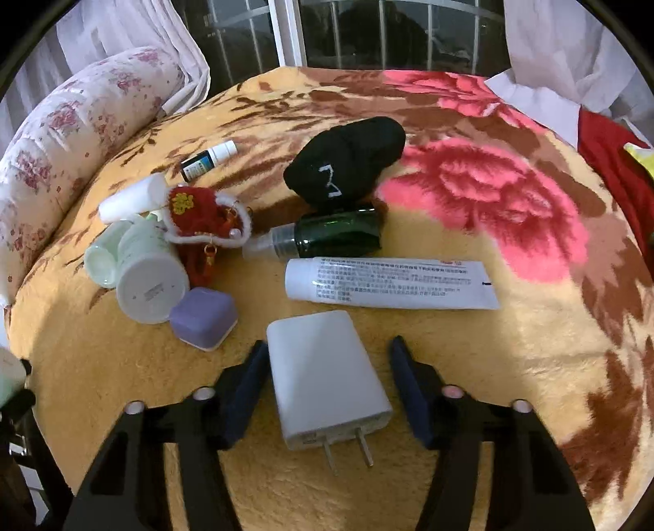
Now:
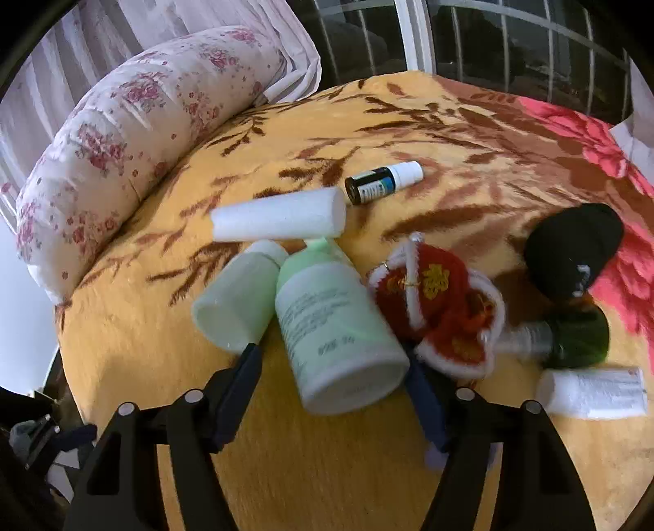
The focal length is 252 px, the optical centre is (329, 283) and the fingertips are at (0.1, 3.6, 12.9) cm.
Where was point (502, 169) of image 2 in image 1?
[320, 128]
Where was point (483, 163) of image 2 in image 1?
[303, 129]
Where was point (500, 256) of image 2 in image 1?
[280, 189]
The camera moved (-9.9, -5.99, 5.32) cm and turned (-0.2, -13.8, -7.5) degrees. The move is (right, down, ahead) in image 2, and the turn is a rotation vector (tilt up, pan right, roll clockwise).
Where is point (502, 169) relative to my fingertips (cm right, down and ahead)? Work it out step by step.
Match in image 1: (320, 128)
Lens distortion: too large to triangulate
Depth by eye ≈ 18.4 cm
Right of the camera ≈ 16.9 cm
Down from the camera ≈ -11.2 cm
Offset = (right, down, depth) − fingertips = (16.9, -11.2, 18.4) − (0.1, 3.6, 12.9) = (16.8, -14.8, 5.5) cm
Would closing now pinch that exact spot? no
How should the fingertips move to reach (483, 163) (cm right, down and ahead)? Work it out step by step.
Match in image 1: (303, 129)
Lens distortion: too large to triangulate
Depth by eye ≈ 19.4 cm
Right of the camera ≈ 15.2 cm
Down from the camera ≈ -11.8 cm
Offset = (right, down, depth) − fingertips = (15.2, -11.8, 19.4) − (0.1, 3.6, 12.9) = (15.1, -15.4, 6.5) cm
Would closing now pinch that exact spot? no
